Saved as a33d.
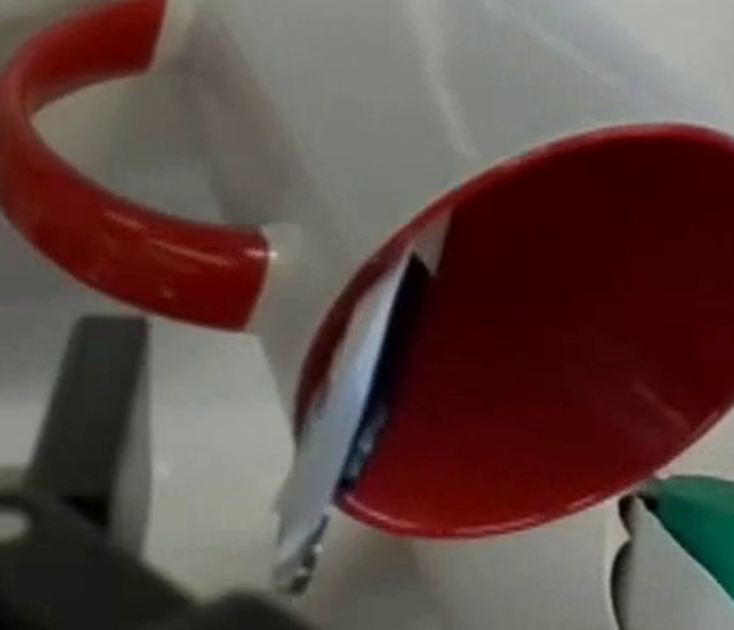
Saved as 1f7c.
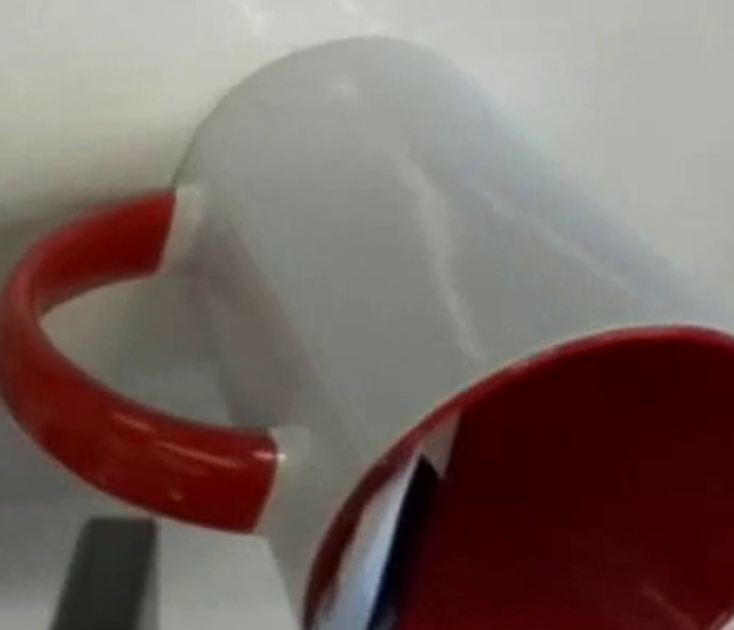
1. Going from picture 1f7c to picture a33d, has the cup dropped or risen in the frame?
Risen
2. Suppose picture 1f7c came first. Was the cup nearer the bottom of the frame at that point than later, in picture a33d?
Yes
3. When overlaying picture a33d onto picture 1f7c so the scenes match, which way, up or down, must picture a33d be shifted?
Down
